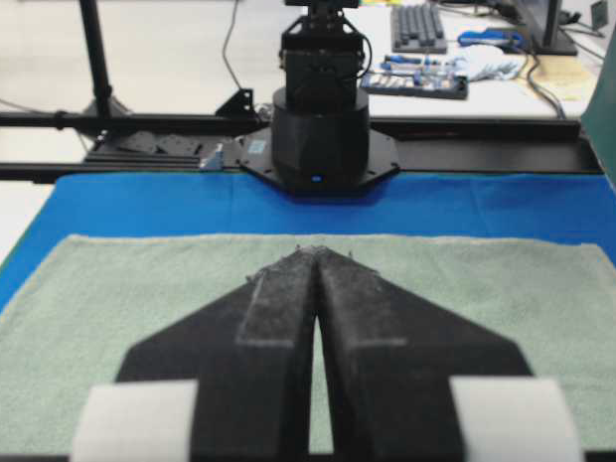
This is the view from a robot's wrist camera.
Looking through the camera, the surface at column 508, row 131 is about 0.897 m away.
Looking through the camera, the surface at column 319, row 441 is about 0.440 m away.
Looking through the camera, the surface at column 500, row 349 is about 0.089 m away.
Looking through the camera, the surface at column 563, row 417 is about 0.078 m away.
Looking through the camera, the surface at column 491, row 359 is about 0.086 m away.
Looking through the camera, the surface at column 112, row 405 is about 0.077 m away.
